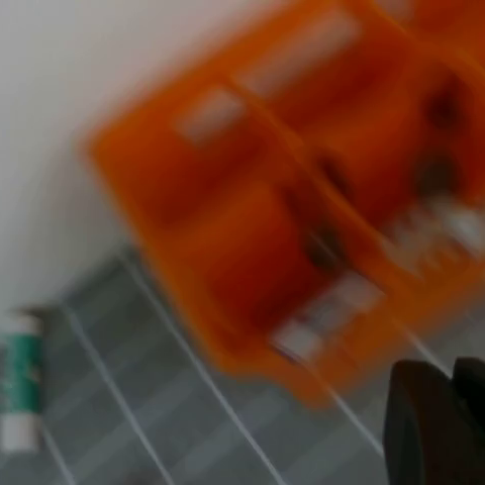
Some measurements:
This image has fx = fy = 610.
The z-distance from the camera to the green-and-white tube is 37 cm.
At its longest, the green-and-white tube measures roughly 8 cm.
